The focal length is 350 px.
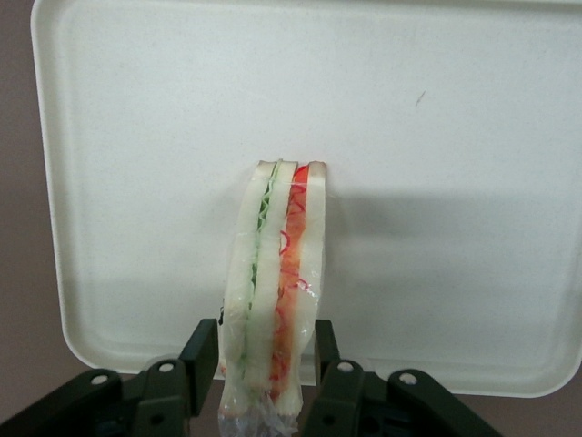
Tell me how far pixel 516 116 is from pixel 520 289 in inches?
4.75

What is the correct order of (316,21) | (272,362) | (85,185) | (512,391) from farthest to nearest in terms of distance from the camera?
(512,391) > (85,185) > (316,21) > (272,362)

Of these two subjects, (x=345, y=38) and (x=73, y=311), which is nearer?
(x=345, y=38)

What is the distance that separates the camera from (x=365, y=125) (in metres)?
0.228

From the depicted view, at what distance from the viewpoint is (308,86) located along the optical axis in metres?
0.223

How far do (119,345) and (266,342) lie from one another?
163mm

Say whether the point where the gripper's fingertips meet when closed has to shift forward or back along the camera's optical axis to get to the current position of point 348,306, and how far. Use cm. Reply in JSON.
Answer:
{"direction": "forward", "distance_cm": 9.3}

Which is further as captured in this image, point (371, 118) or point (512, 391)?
point (512, 391)

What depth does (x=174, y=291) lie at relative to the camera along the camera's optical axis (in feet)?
0.845

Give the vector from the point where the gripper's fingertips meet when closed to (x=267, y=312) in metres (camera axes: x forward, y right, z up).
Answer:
(0.001, 0.000, 0.011)

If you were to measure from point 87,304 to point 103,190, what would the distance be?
87 mm

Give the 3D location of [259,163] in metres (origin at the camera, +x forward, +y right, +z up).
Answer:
(0.231, -0.022, 0.039)

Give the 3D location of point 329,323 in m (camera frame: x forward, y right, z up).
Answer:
(0.146, 0.015, -0.041)

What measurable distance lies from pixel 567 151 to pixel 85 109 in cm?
31.7

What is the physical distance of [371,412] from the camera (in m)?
0.104

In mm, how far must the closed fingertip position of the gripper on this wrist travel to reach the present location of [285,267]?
33

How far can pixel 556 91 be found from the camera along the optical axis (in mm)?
221

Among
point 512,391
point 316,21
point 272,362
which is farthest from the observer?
point 512,391

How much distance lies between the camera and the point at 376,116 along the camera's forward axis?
22.6 cm

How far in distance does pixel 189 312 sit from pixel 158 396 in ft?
0.543

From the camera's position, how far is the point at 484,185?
0.771 ft

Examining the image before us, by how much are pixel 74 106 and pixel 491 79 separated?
0.269 m

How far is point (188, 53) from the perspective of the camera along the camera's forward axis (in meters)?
0.221

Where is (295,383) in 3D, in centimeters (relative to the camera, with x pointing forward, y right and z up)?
(16.6, 0.1, -7.5)

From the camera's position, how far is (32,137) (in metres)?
0.236

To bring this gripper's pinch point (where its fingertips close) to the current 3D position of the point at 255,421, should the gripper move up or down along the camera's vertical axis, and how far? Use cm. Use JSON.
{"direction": "down", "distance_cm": 4.0}

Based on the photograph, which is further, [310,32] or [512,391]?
[512,391]
